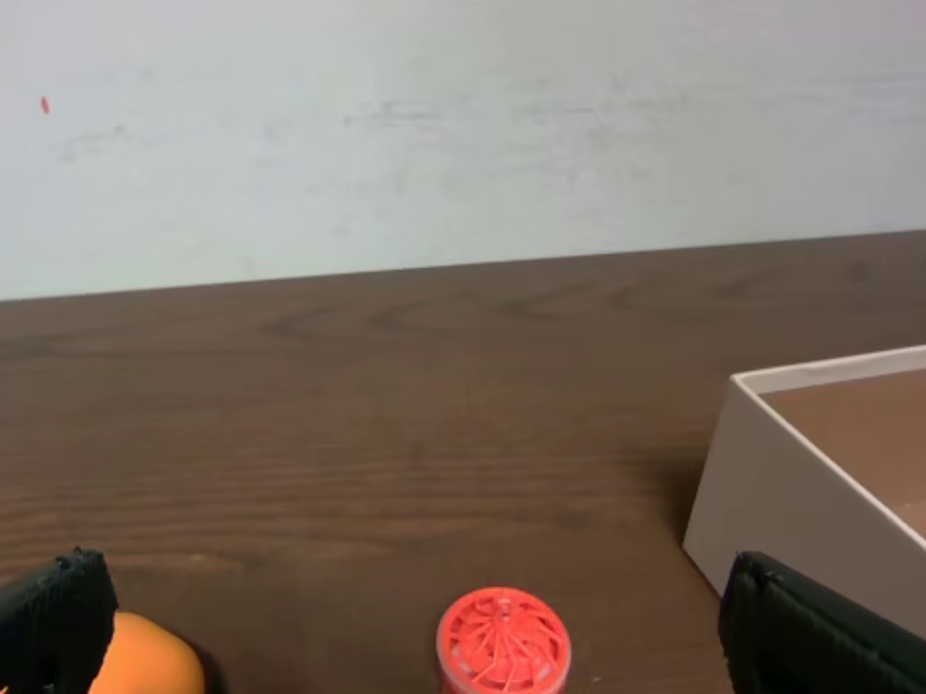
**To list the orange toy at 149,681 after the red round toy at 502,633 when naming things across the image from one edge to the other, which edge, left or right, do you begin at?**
right

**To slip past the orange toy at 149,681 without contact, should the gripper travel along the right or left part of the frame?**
right

